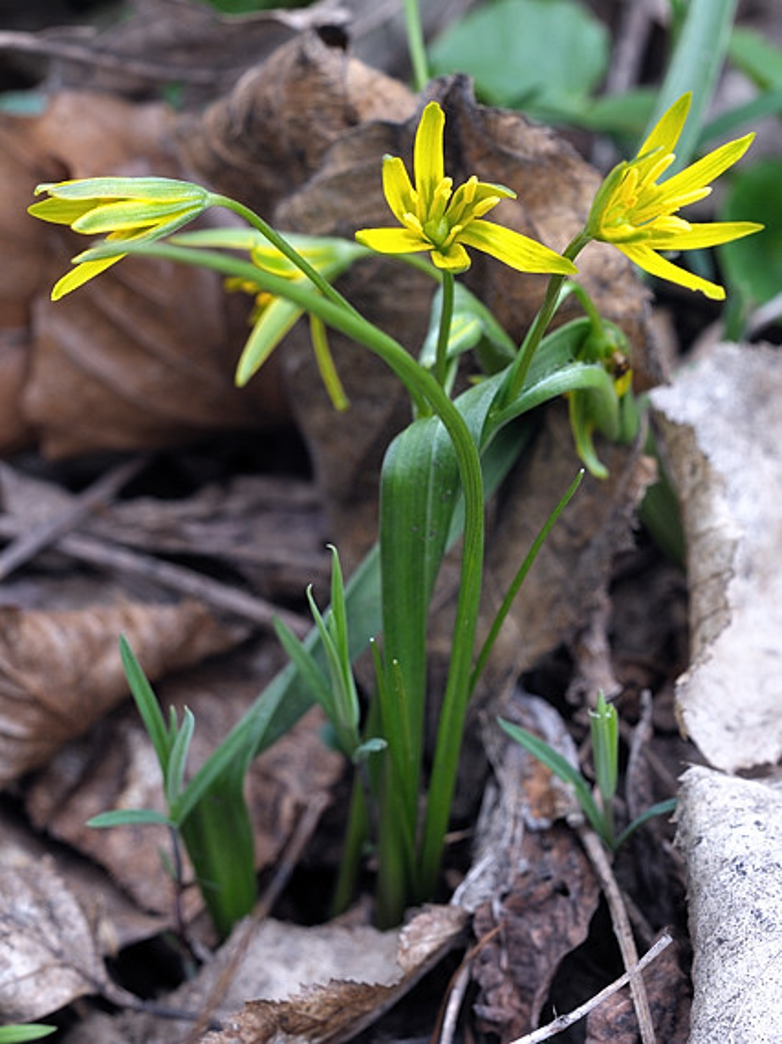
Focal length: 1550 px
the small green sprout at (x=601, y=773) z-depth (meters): 0.218
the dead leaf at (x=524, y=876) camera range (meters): 0.227
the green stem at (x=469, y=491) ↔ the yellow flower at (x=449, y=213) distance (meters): 0.034
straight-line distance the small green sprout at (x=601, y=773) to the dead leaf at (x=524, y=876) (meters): 0.021
